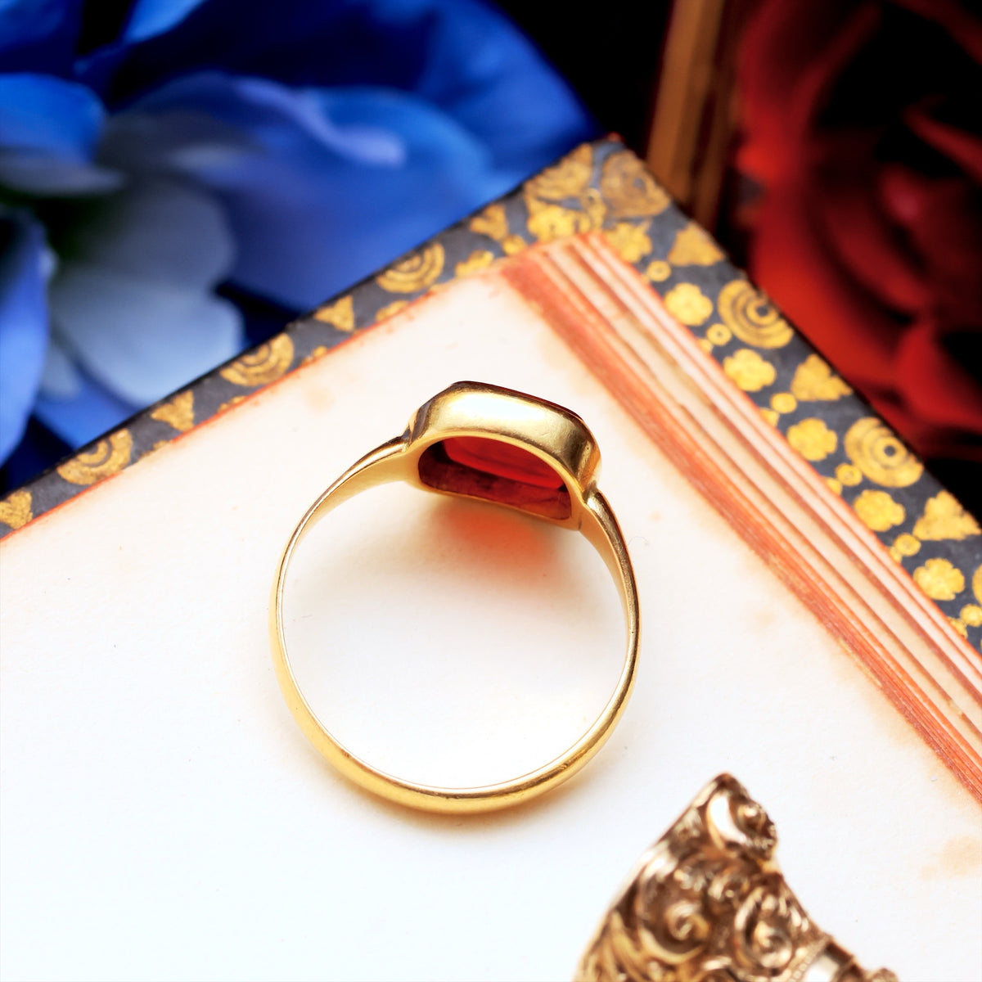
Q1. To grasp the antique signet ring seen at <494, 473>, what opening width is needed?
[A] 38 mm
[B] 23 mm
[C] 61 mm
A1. B

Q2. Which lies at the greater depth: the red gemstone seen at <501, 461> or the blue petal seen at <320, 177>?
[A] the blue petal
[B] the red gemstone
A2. A

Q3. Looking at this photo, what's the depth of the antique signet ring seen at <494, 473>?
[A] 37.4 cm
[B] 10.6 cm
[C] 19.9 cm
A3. B

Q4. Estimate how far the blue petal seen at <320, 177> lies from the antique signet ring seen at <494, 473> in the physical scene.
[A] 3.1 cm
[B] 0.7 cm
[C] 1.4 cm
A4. A

